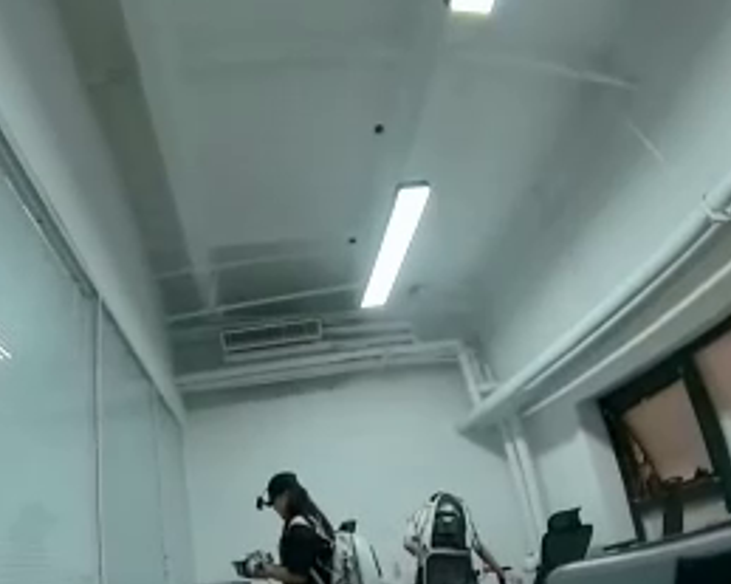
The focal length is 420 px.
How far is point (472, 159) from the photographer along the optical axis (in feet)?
10.187

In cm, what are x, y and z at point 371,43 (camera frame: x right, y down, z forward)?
(9.2, -131.6, 228.3)

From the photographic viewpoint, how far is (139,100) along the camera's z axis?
2084 mm

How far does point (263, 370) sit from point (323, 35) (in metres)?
2.509

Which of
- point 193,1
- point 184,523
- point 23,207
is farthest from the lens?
point 184,523

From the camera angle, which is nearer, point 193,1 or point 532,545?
point 193,1

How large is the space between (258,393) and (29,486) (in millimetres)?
3032

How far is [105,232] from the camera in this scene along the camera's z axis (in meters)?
1.880

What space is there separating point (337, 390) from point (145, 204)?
2.357m

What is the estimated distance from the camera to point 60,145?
4.673 ft

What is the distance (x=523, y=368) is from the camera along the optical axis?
3.509m

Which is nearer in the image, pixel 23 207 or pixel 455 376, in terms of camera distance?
pixel 23 207

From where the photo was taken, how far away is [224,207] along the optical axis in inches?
109.41

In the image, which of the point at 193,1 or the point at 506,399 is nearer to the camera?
the point at 193,1

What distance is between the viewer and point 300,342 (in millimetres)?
3660

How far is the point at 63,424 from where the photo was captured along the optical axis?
41.30 inches

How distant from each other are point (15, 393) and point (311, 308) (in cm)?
310.5

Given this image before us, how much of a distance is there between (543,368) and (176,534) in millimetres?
2902

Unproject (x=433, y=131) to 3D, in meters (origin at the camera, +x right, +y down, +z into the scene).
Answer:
(0.447, -1.003, 2.820)

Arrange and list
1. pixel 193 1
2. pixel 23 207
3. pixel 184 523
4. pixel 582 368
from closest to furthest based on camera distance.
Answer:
pixel 23 207
pixel 193 1
pixel 184 523
pixel 582 368

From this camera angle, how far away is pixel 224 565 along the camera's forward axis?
2.776 metres

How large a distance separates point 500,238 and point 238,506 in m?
3.179

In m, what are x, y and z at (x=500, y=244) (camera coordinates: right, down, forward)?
(1.176, -0.427, 3.955)
